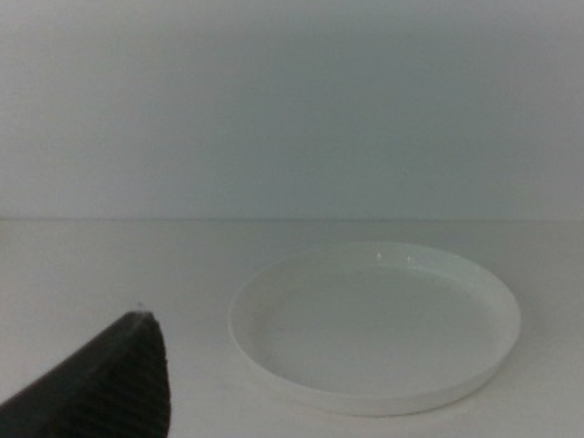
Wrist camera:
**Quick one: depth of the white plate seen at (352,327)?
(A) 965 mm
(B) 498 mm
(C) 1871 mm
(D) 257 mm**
B

